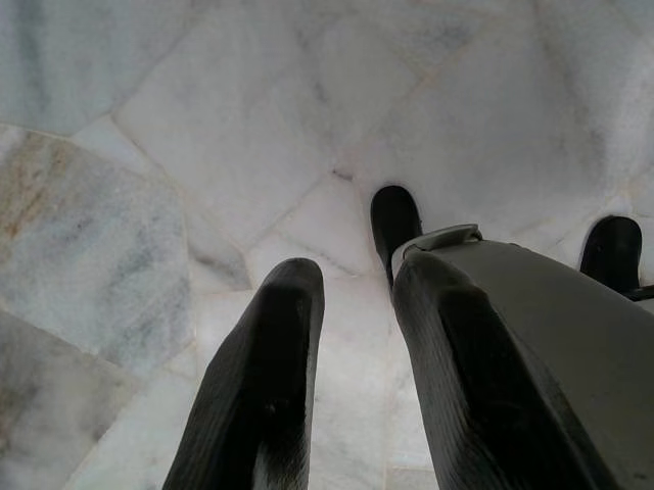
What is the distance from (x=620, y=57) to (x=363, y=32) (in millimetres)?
363

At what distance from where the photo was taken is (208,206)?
652 mm

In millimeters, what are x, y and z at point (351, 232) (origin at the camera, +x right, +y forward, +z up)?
(33, 637, 18)

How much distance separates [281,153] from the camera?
0.63 meters

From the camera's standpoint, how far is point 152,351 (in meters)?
0.69

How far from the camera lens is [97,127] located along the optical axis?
2.138ft

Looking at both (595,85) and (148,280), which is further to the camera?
(148,280)

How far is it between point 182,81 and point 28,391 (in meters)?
0.59

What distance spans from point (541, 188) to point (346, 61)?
33.8cm

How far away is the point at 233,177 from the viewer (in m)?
0.64

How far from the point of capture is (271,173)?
2.089ft

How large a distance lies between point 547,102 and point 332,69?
312 mm

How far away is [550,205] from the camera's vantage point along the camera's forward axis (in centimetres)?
60.7

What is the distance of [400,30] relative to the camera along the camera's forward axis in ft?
1.95

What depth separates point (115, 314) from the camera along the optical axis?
0.69 metres

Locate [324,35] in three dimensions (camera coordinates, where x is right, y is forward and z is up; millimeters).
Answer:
(-7, 603, 303)

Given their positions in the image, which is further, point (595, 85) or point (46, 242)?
point (46, 242)

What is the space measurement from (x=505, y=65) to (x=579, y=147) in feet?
0.52

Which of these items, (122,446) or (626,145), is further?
(122,446)

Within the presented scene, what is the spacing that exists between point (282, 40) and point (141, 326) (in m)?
0.50

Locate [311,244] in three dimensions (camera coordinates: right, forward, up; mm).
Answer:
(-28, 645, -1)
